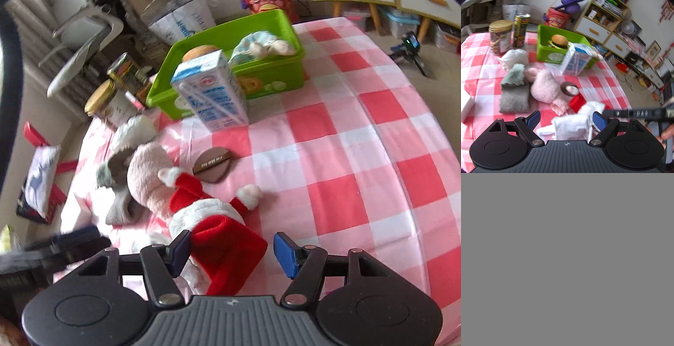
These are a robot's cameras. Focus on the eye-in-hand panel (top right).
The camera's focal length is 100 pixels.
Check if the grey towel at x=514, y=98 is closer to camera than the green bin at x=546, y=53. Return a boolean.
True
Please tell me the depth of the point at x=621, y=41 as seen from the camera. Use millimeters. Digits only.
978
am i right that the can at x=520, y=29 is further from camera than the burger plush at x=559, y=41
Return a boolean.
False
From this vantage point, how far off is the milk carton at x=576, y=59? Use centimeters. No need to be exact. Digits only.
29
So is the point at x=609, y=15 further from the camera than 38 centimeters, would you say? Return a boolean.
True
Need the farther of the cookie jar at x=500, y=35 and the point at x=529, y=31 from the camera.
point at x=529, y=31
